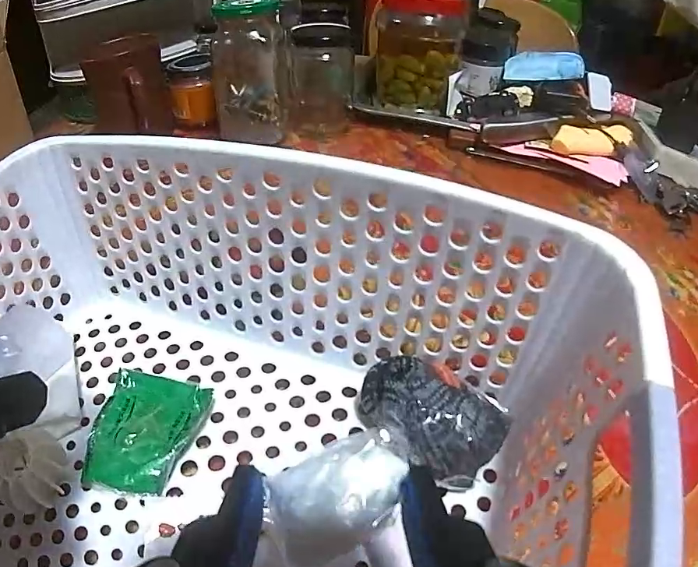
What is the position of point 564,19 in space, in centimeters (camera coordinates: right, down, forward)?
(40.5, -51.5, 74.6)

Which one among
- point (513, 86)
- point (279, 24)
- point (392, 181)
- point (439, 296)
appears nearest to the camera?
point (392, 181)

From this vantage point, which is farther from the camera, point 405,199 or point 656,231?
point 656,231

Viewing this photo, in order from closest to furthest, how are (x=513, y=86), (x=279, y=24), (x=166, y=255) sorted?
(x=166, y=255)
(x=279, y=24)
(x=513, y=86)

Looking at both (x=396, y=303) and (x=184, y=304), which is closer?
(x=396, y=303)

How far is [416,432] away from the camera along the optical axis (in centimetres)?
19.6

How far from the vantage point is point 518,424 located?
213 mm

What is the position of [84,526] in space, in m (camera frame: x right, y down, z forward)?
(-0.126, 0.111, 0.179)

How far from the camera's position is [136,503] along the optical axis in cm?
19.1

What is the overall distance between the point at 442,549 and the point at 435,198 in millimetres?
132

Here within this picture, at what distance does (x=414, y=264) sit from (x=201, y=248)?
11.2 centimetres

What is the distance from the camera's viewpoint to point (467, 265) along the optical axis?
0.193m

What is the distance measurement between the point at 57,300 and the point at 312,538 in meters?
0.235

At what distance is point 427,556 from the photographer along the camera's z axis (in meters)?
0.080

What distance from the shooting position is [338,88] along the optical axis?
1.467 ft

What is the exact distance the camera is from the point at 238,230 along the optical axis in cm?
22.5

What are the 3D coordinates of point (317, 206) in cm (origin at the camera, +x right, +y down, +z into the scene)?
(-1.3, -3.3, 20.3)

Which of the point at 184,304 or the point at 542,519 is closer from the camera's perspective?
the point at 542,519

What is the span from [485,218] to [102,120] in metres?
0.426

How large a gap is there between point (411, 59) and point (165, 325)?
1.171 feet

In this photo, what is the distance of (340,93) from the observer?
0.452 meters

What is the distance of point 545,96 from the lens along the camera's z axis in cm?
45.7

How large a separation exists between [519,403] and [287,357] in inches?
4.91
